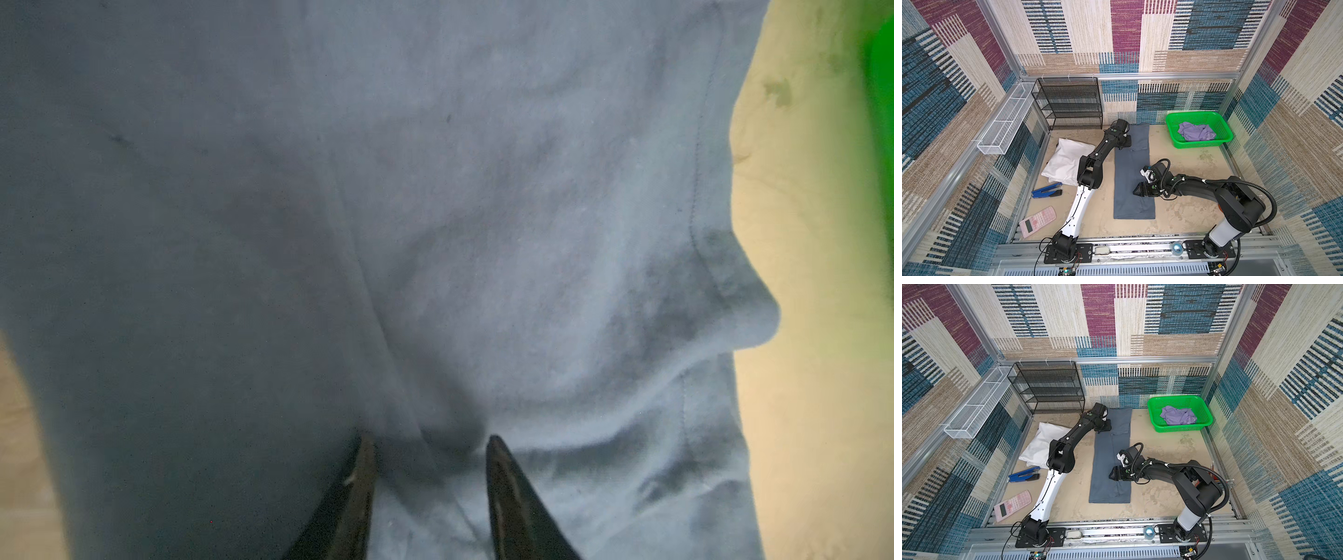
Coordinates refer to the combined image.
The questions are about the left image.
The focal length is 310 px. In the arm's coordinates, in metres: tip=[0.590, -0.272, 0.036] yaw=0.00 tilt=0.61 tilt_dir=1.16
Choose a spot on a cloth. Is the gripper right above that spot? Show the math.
Cloth: pixel (434, 194)
Spot straight below the gripper: (421, 443)
Error right in the picture ≈ 0.002 m
Error up in the picture ≈ 0.073 m
Picture right, in the arm's axes = (cos(yaw), sin(yaw)) = (cos(0.00), sin(0.00)) = (1.000, 0.000)
Picture up, in the arm's axes = (-sin(yaw), cos(yaw)) = (0.000, 1.000)
Move = error right × picture right + error up × picture up = 0.002 × (1.000, 0.000) + 0.073 × (0.000, 1.000) = (0.002, 0.073) m
Target = tip + move = (0.590, -0.272) + (0.002, 0.073) = (0.592, -0.199) m
Length of the move = √(0.002² + 0.073²) = 0.073 m
Lined up (within 0.02 m)? 0.073 ≥ 0.02, so no
